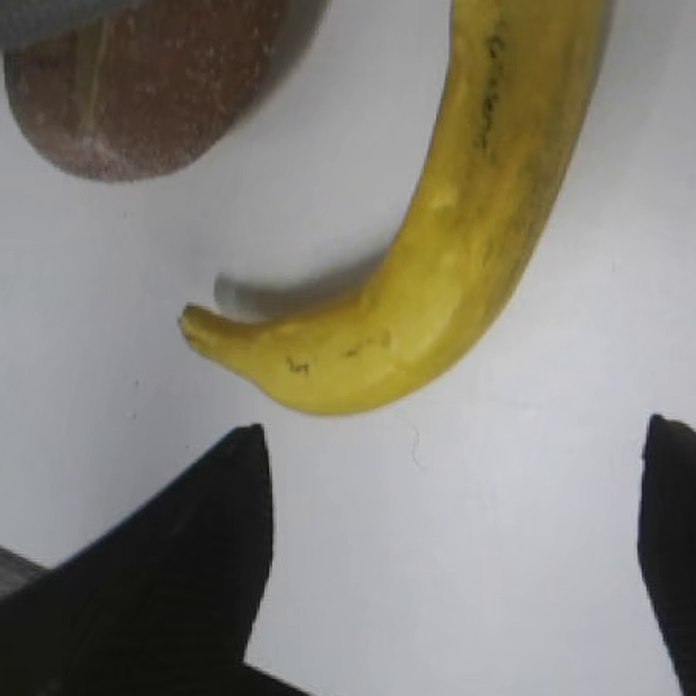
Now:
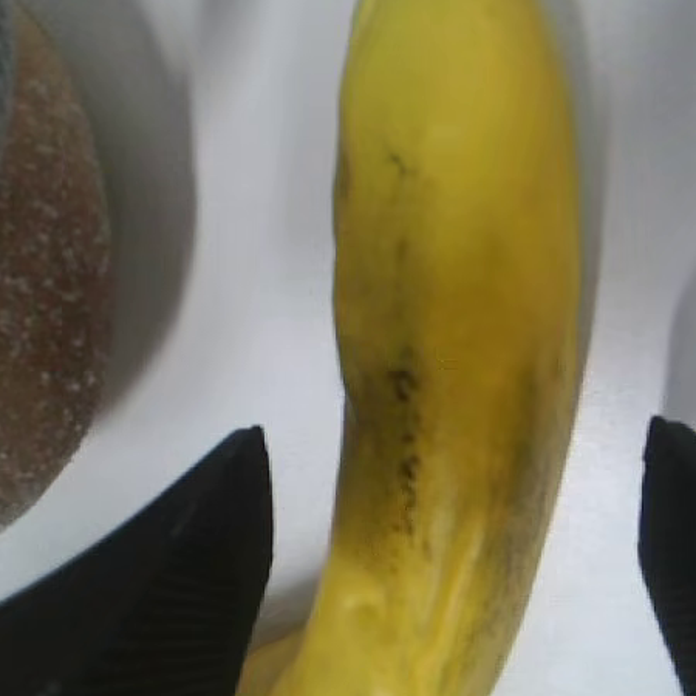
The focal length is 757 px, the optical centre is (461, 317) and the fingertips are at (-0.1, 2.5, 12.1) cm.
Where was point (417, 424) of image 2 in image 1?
[500, 72]
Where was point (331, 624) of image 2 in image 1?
[420, 221]
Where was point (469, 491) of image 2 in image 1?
[523, 120]
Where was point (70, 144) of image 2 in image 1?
out of view
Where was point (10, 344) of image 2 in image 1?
out of view
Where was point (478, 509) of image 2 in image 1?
[527, 134]
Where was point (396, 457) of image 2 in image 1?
[483, 95]
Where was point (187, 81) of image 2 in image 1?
out of view
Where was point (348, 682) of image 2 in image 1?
[425, 258]
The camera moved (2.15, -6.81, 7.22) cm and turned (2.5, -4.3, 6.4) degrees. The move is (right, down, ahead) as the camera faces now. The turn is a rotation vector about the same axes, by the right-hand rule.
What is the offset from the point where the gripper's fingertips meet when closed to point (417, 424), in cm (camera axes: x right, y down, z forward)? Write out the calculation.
Match in image 1: (500, 72)
Lens distortion: small
Without the rotation = (500, 72) rotated by (-2.5, 4.3, -6.4) degrees = (531, 101)
Shift in y = 101 − 424 = -323 px
Pixels from centre = 101 − 317 = -216 px
Depth = (focal length × move down − pixels from centre × move ahead) ÷ shift = (757 × (-6.81) − (-216) × 7.22) ÷ (-323) = (-5155.17 − (-1559.52)) ÷ (-323) = -3595.65 ÷ (-323) = 11.1 cm
Right of the camera = (x − centre x) × depth ÷ focal length = (417 − 461) × 11.1 ÷ 757 = -0.6 cm
Down from the camera = (y − centre y) × depth ÷ focal length = (424 − 317) × 11.1 ÷ 757 = 1.6 cm
From the fingertips = (right, down, depth) − fingertips = (-0.6, 1.6, 11.1) − (-0.1, 2.5, 12.1) = (-0.5, -0.9, -1.0) cm
Between the fingers? maybe
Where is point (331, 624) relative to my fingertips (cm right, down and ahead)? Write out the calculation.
Match in image 1: (420, 221)
Lens distortion: small
Without the rotation = (420, 221) rotated by (-2.5, 4.3, -6.4) degrees = (468, 256)
Shift in y = 256 − 624 = -368 px
Pixels from centre = 256 − 317 = -61 px
Depth = (focal length × move down − pixels from centre × move ahead) ÷ shift = (757 × (-6.81) − (-61) × 7.22) ÷ (-368) = (-5155.17 − (-440.42)) ÷ (-368) = -4714.75 ÷ (-368) = 12.8 cm
Right of the camera = (x − centre x) × depth ÷ focal length = (331 − 461) × 12.8 ÷ 757 = -2.2 cm
Down from the camera = (y − centre y) × depth ÷ focal length = (624 − 317) × 12.8 ÷ 757 = 5.2 cm
From the fingertips = (right, down, depth) − fingertips = (-2.2, 5.2, 12.8) − (-0.1, 2.5, 12.1) = (-2.1, 2.7, 0.7) cm
Between the fingers? no
